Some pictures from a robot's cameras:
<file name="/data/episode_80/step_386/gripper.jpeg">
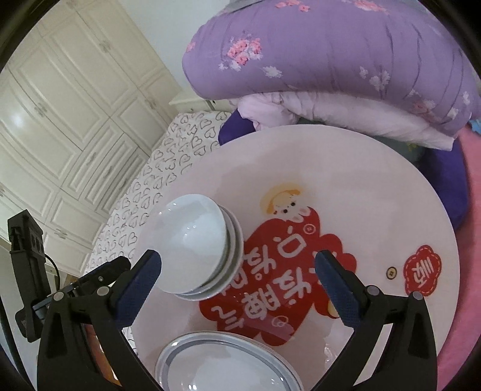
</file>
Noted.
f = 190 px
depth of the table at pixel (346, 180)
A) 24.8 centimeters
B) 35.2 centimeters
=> A) 24.8 centimeters
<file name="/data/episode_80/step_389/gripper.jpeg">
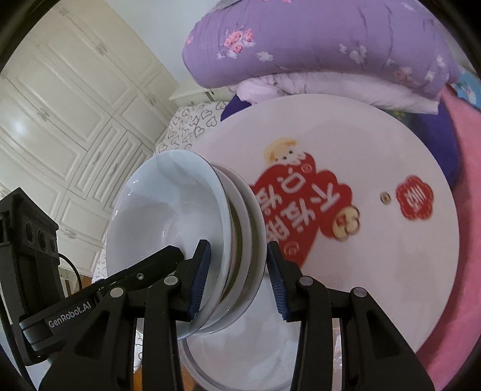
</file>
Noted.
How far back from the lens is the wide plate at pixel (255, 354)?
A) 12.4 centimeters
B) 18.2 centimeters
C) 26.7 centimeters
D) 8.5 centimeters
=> B) 18.2 centimeters
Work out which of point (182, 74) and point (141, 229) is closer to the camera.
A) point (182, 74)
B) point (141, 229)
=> B) point (141, 229)
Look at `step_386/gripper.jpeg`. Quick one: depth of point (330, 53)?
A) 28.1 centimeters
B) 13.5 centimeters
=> A) 28.1 centimeters
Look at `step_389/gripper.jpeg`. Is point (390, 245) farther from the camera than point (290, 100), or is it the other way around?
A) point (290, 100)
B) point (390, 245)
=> A) point (290, 100)
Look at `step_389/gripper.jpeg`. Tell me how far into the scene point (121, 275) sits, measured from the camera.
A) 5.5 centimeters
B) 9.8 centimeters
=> B) 9.8 centimeters
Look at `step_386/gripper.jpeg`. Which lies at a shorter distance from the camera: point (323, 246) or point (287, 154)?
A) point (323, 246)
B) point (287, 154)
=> A) point (323, 246)
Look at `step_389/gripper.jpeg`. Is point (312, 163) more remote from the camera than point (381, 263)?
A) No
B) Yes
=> B) Yes
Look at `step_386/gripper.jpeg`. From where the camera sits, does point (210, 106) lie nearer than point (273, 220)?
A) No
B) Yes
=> A) No
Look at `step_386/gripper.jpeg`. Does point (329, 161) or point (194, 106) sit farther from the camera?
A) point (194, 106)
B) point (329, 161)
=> A) point (194, 106)
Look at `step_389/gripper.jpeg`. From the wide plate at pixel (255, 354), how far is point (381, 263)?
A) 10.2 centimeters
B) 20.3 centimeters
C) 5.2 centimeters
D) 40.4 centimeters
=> B) 20.3 centimeters
